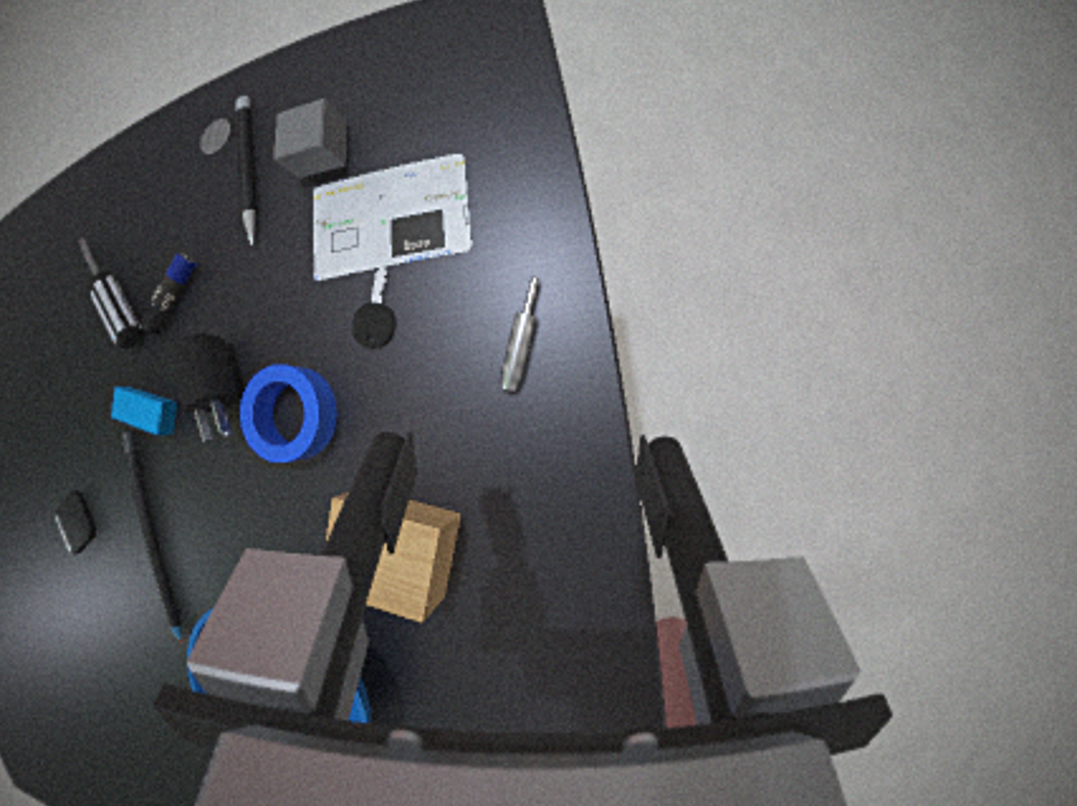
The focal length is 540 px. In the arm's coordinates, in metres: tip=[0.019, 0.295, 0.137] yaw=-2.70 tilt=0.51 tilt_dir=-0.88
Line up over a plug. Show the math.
Plug: pixel (519, 342)
Where the gripper would land: (554, 437)
Offset right in the picture ≈ -0.015 m
Offset up in the picture ≈ 0.043 m
Picture right, in the arm's axes = (cos(yaw), sin(yaw)) = (cos(-2.70), sin(-2.70)) = (-0.904, -0.427)
Picture up, in the arm's axes = (-sin(yaw), cos(yaw)) = (0.427, -0.904)
Move = offset right × picture right + offset up × picture up = -0.015 × (-0.904, -0.427) + 0.043 × (0.427, -0.904) = (0.032, -0.032) m
Target = tip + move = (0.019, 0.295) + (0.032, -0.032) = (0.051, 0.263) m
Distance to move = √(0.032² + (-0.032)²) = 0.045 m
Lined up to begin with (within 0.02 m)? 0.045 ≥ 0.02, so no
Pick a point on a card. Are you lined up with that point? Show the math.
Card: pixel (390, 218)
Where the gripper would land: (554, 437)
Offset right in the picture ≈ -0.085 m
Offset up in the picture ≈ 0.108 m
Picture right, in the arm's axes = (cos(yaw), sin(yaw)) = (cos(-2.70), sin(-2.70)) = (-0.904, -0.427)
Picture up, in the arm's axes = (-sin(yaw), cos(yaw)) = (0.427, -0.904)
Move = offset right × picture right + offset up × picture up = -0.085 × (-0.904, -0.427) + 0.108 × (0.427, -0.904) = (0.123, -0.061) m
Target = tip + move = (0.019, 0.295) + (0.123, -0.061) = (0.142, 0.234) m
Distance to move = √(0.123² + (-0.061)²) = 0.137 m
Lined up (within 0.02 m)? 0.137 ≥ 0.02, so no
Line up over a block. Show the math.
Block: pixel (413, 562)
Where the gripper would land: (554, 437)
Offset right in the picture ≈ -0.056 m
Offset up in the picture ≈ -0.052 m
Picture right, in the arm's axes = (cos(yaw), sin(yaw)) = (cos(-2.70), sin(-2.70)) = (-0.904, -0.427)
Picture up, in the arm's axes = (-sin(yaw), cos(yaw)) = (0.427, -0.904)
Move = offset right × picture right + offset up × picture up = -0.056 × (-0.904, -0.427) + (-0.052) × (0.427, -0.904) = (0.028, 0.071) m
Target = tip + move = (0.019, 0.295) + (0.028, 0.071) = (0.047, 0.366) m
Distance to move = √(0.028² + 0.071²) = 0.076 m
Lined up to begin with (within 0.02 m)? 0.076 ≥ 0.02, so no
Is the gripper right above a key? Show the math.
Key: pixel (375, 317)
Where the gripper would land: (554, 437)
Offset right in the picture ≈ -0.088 m
Offset up in the picture ≈ 0.056 m
Picture right, in the arm's axes = (cos(yaw), sin(yaw)) = (cos(-2.70), sin(-2.70)) = (-0.904, -0.427)
Picture up, in the arm's axes = (-sin(yaw), cos(yaw)) = (0.427, -0.904)
Move = offset right × picture right + offset up × picture up = -0.088 × (-0.904, -0.427) + 0.056 × (0.427, -0.904) = (0.103, -0.013) m
Target = tip + move = (0.019, 0.295) + (0.103, -0.013) = (0.122, 0.282) m
Distance to move = √(0.103² + (-0.013)²) = 0.104 m
Lined up (within 0.02 m)? 0.104 ≥ 0.02, so no
